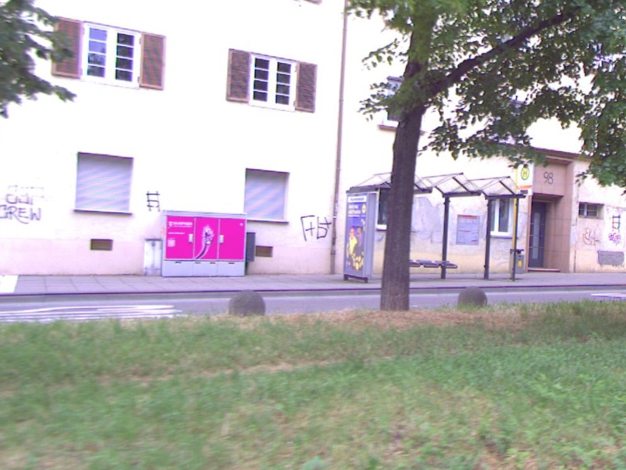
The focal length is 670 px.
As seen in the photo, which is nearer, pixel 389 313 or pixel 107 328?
pixel 107 328

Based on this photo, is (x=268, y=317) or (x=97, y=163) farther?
(x=97, y=163)

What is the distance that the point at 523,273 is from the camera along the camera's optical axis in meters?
20.4

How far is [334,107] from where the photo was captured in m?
19.4

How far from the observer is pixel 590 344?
19.0ft

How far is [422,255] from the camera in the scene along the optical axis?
20.6 m

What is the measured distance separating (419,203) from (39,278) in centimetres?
1087

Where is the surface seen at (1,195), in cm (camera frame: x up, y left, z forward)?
(86, 694, 1670)

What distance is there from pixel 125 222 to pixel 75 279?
174 inches

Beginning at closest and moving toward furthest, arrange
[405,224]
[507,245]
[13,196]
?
[405,224], [13,196], [507,245]

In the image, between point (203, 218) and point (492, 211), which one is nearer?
point (203, 218)

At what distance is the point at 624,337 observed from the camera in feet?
19.3

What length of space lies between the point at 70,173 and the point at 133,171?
54.3 inches

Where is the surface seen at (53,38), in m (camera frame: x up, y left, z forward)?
(1.69, 2.28, 6.51)

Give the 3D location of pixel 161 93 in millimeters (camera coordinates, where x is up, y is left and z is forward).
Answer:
(3413, 3704, 17739)

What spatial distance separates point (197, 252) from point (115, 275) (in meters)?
2.93

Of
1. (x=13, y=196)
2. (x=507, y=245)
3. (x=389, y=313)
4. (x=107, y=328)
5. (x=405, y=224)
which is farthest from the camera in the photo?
(x=507, y=245)

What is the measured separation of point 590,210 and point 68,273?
17.6m

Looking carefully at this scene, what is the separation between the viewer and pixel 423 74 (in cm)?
844

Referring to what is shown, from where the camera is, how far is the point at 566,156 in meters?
22.6

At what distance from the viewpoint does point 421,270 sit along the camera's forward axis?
66.4 ft

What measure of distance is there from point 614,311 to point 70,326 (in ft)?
20.6

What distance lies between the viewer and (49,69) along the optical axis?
691 centimetres
